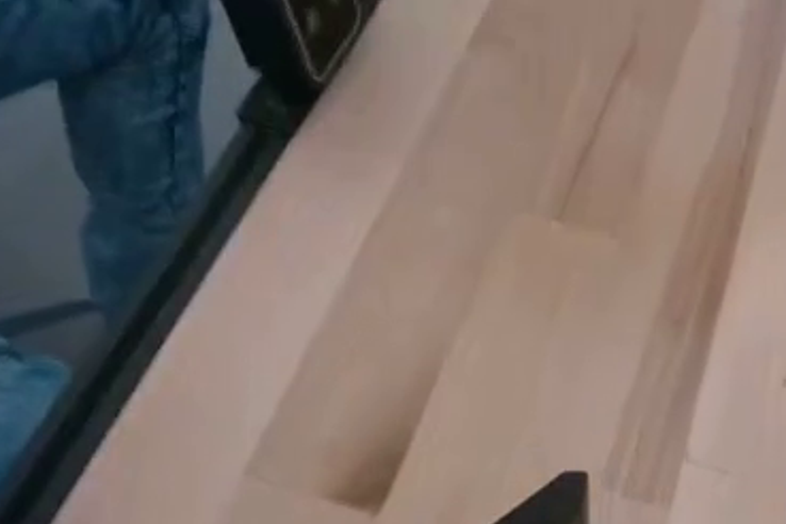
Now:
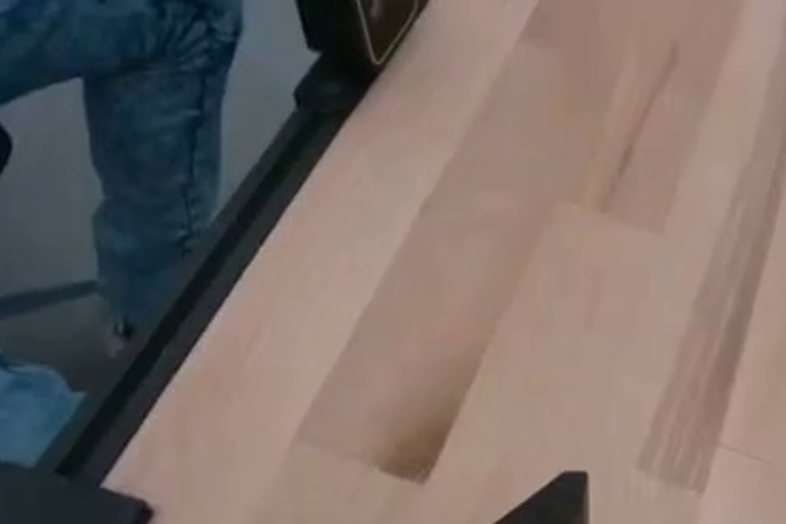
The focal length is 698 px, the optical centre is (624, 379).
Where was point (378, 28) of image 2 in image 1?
[317, 43]
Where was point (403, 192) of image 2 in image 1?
[352, 211]
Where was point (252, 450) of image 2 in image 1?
[200, 489]
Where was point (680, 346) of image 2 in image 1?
[643, 356]
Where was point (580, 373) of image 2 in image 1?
[538, 391]
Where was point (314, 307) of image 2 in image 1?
[261, 337]
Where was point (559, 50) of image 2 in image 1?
[512, 52]
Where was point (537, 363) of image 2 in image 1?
[494, 382]
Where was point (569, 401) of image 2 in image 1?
[528, 421]
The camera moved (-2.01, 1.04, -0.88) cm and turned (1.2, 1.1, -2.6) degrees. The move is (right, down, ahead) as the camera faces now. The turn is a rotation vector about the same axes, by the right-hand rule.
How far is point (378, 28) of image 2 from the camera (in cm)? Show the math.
In image 1: (317, 43)
Lens distortion: small
Without the rotation = (317, 43) rotated by (-1.2, -1.1, 2.6) degrees = (319, 44)
Disparity in x = 319 − 378 = -59 px
Pixels from centre = 319 − 624 = -305 px
Depth = (focal length × move right − pixels from centre × move ahead) ÷ disparity = (698 × (-2.01) − (-305) × (-0.88)) ÷ (-59) = (-1402.98 − 268.4) ÷ (-59) = -1671.38 ÷ (-59) = 28.3 cm
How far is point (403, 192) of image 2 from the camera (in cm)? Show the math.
In image 1: (352, 211)
Lens distortion: small
Without the rotation = (352, 211) rotated by (-1.2, -1.1, 2.6) degrees = (345, 213)
Disparity in x = 345 − 403 = -58 px
Pixels from centre = 345 − 624 = -279 px
Depth = (focal length × move right − pixels from centre × move ahead) ÷ disparity = (698 × (-2.01) − (-279) × (-0.88)) ÷ (-58) = (-1402.98 − 245.52) ÷ (-58) = -1648.5 ÷ (-58) = 28.4 cm
